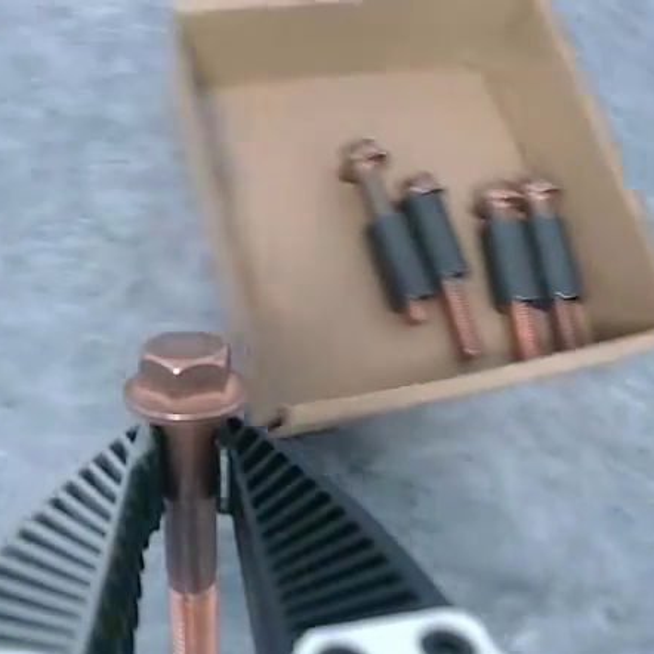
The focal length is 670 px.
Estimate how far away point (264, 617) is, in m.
0.088
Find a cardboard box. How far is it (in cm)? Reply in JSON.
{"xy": [466, 88], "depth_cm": 26.7}
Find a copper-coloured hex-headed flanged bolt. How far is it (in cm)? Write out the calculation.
Location: (364, 159)
Edges: (355, 139), (413, 322)
Size in the image = √((413 − 355)² + (322 − 139)²) = 192 px
Physical size ≈ 7.0 cm
Depth = focal length × physical size ÷ size in the image = 670 × 7.0 ÷ 192 = 24.4 cm
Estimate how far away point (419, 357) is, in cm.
23.8
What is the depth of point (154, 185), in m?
0.242
